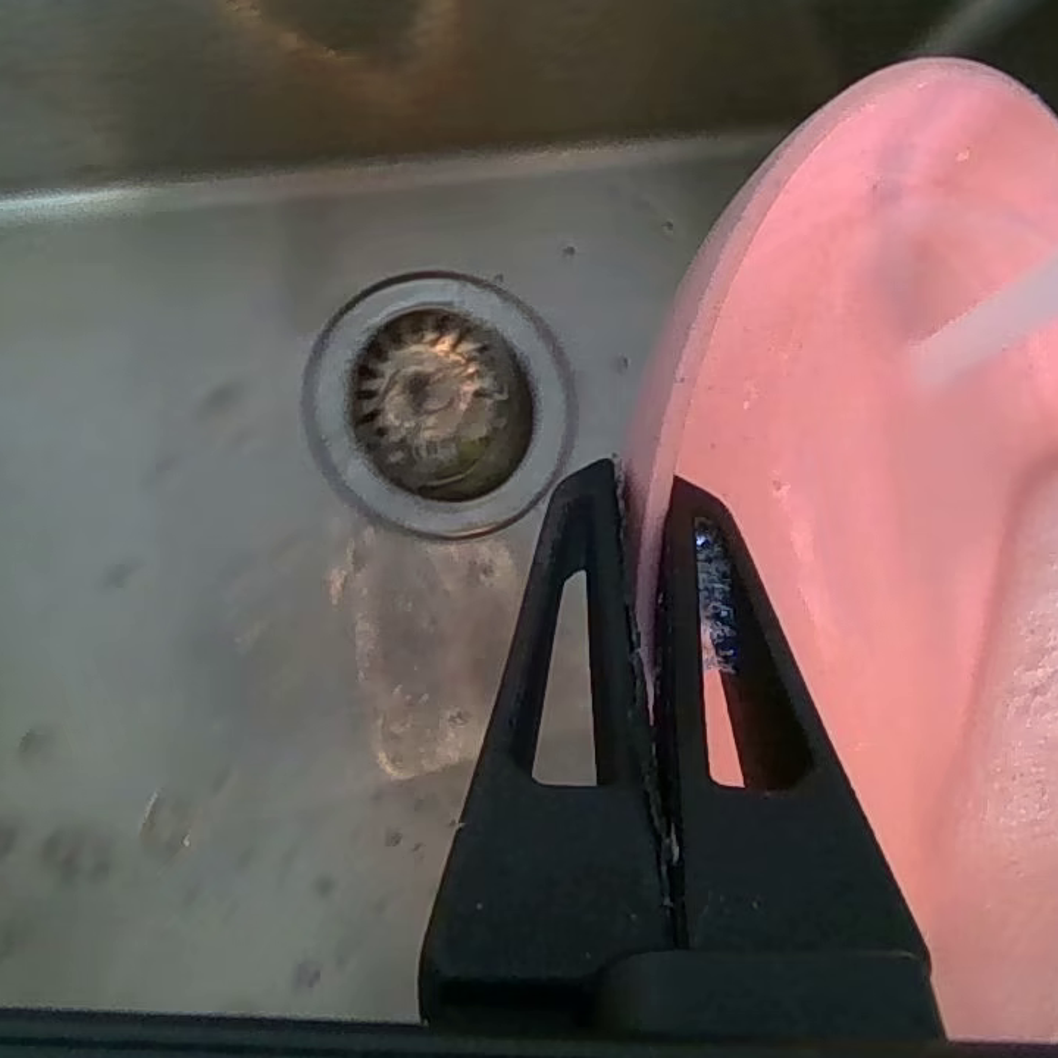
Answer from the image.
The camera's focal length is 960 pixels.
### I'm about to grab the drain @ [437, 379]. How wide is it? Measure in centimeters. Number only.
12.0

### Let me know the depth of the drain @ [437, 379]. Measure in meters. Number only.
0.427

